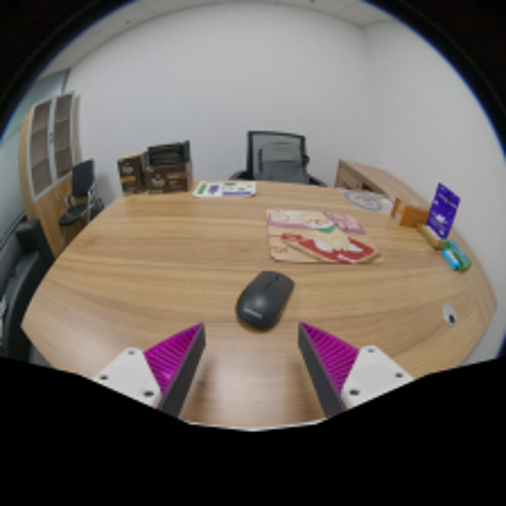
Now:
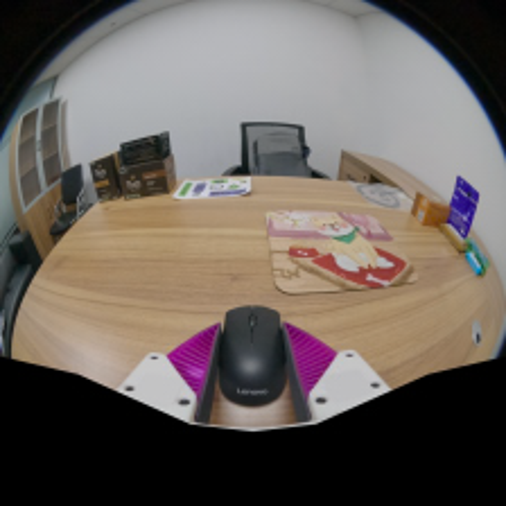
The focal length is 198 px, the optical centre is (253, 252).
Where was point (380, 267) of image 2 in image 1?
[350, 251]
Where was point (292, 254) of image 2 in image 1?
[284, 237]
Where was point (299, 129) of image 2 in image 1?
[300, 139]
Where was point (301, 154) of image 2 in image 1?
[301, 162]
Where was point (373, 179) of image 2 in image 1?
[365, 187]
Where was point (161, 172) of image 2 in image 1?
[183, 174]
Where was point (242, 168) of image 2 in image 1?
[247, 172]
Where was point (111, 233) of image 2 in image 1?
[142, 219]
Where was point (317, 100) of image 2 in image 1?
[319, 111]
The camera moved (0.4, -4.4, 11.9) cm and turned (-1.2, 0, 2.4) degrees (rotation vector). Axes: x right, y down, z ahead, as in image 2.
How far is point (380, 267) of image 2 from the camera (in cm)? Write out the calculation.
Same point in image 1: (350, 251)
Lens distortion: too large to triangulate
Estimated depth: about 26.9 cm
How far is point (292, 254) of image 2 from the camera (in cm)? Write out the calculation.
Same point in image 1: (284, 237)
Lens distortion: small
With the camera's turn undone = (284, 237) rotated by (1.2, 0, -2.4) degrees = (283, 232)
Parallax in y = 232 - 254 = -22 px
Pixels from centre = 232 - 252 = -20 px
Depth = (focal length * move down - pixels from centre * move ahead) / parallax = (198 * (-4.4) - (-20) * 11.9) / (-22) = (-871.2 - (-238)) / (-22) = -633.2 / (-22) = 28.8 cm
